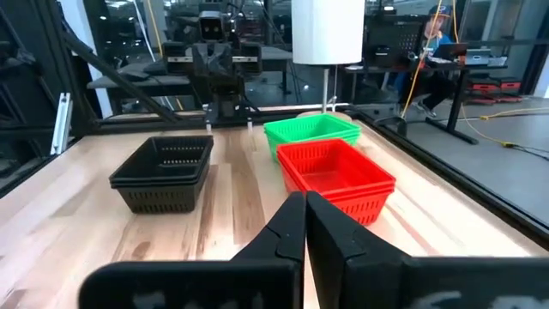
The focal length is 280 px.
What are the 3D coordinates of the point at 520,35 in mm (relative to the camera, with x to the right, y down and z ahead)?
(3316, -1624, 3771)

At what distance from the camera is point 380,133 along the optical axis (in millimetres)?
674

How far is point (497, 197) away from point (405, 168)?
0.14 m

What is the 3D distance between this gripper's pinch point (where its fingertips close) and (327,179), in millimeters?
350

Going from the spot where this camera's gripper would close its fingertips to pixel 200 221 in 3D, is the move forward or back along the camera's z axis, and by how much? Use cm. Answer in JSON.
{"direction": "forward", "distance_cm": 26.9}

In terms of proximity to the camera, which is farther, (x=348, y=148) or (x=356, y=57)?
(x=356, y=57)

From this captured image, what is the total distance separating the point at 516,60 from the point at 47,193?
549.0cm

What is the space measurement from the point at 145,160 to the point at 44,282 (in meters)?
0.21

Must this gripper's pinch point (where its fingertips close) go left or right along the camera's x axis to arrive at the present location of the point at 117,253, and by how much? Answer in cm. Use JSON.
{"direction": "left", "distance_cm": 19.9}

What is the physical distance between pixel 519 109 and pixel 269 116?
4.50 meters

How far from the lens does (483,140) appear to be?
2839 mm

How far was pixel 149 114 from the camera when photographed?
0.82m

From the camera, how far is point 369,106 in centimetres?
363.2

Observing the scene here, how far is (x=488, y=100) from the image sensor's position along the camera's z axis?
3939 mm

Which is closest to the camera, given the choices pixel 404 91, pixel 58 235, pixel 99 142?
pixel 58 235

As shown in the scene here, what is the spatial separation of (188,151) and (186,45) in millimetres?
204

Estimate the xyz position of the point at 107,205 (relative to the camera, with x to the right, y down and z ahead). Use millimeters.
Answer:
(-255, 77, 411)

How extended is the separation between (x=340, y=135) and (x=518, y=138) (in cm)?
337.7

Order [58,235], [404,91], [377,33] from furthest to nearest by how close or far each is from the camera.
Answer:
[404,91], [377,33], [58,235]

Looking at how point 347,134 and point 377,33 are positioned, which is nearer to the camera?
point 347,134

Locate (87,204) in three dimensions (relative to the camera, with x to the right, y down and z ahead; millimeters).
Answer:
(-288, 76, 413)

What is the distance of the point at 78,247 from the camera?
1.087 ft

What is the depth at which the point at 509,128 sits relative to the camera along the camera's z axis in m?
3.16

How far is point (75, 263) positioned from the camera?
0.31 meters

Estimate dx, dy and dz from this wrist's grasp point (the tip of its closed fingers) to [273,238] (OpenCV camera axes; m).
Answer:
(-0.012, 0.002, -0.042)

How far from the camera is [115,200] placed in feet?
1.39

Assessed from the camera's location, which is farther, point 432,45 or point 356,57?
point 432,45
